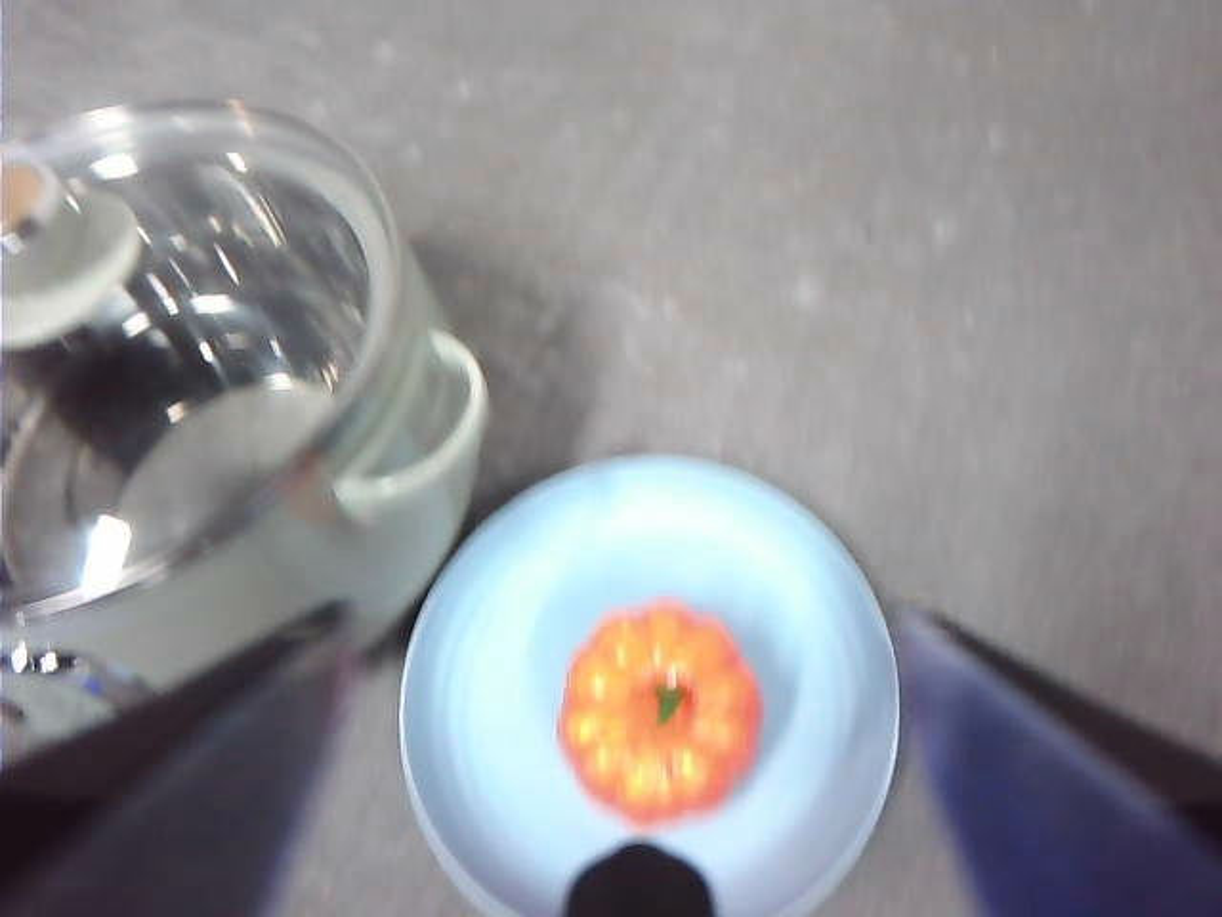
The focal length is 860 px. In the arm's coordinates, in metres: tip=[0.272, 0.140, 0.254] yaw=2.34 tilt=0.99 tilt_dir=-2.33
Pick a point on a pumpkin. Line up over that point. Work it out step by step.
Pumpkin: at (659, 713)
Going straight down, the gripper lands at: (657, 887)
Gap right in the image ≈ 0.002 m
Gap up in the image ≈ 0.047 m
Image right, in the arm's axes = (cos(yaw), sin(yaw)) = (cos(2.34), sin(2.34)) = (-0.696, 0.718)
Image up, in the arm's axes = (-sin(yaw), cos(yaw)) = (-0.718, -0.696)
Move = gap right × image right + gap up × image up = 0.002 × (-0.696, 0.718) + 0.047 × (-0.718, -0.696) = (-0.035, -0.031) m
New position = tip + move = (0.272, 0.140) + (-0.035, -0.031) = (0.237, 0.109) m
Length of the move = √((-0.035)² + (-0.031)²) = 0.047 m
Already lined up (within 0.02 m)? 0.047 ≥ 0.02, so no
